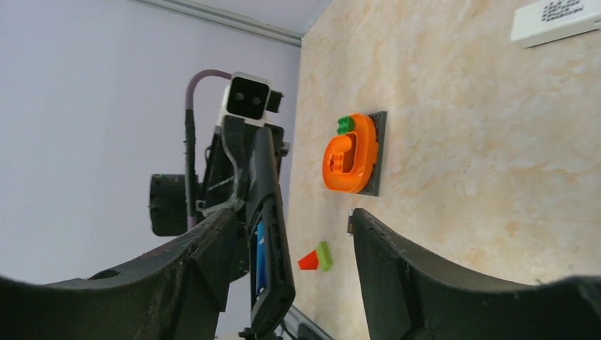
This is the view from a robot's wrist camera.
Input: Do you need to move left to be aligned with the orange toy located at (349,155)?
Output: no
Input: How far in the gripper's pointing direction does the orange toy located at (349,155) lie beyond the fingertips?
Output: In the gripper's forward direction, the gap from the tips to the orange toy located at (349,155) measures 10.5 inches.
